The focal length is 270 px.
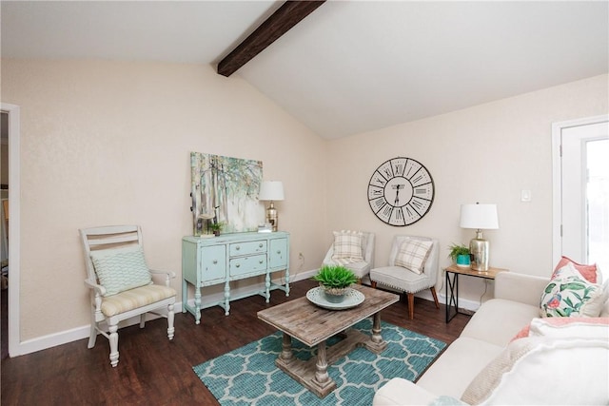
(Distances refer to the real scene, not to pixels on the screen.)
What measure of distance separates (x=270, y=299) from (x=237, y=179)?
160cm

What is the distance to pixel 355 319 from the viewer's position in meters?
1.91

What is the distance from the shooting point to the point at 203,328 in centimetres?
269

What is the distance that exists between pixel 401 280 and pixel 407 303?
567 mm

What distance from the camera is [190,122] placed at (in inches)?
125

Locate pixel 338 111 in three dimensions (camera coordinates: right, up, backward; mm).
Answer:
(469, 1269, -3807)

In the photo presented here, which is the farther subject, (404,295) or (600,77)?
(404,295)

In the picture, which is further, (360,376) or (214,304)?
(214,304)

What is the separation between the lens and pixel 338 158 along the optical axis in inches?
179

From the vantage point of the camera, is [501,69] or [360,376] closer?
[360,376]

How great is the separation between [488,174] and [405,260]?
4.25 feet

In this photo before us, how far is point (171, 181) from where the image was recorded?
119 inches

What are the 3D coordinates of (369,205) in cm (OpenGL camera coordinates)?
(96, -4, -405)

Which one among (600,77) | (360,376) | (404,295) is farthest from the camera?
(404,295)

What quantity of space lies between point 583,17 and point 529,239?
1854 millimetres

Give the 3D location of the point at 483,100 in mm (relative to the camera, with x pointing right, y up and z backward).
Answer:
(1924, 1102, -2938)

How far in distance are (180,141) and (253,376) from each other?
2.47 meters

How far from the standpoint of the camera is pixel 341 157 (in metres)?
4.50

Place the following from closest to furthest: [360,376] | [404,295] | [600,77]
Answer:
[360,376]
[600,77]
[404,295]

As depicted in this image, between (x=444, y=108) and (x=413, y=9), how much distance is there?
139 cm

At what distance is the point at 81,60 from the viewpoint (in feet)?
8.08

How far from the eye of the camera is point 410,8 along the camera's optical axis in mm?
2145

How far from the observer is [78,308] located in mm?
2467
